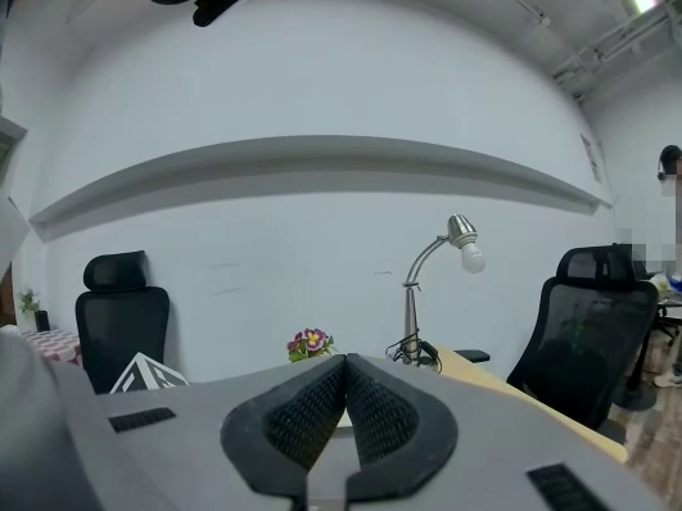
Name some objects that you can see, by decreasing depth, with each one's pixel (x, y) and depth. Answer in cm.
green potted plant: [308, 343], 43.0 cm
silver desk lamp: [461, 234], 36.4 cm

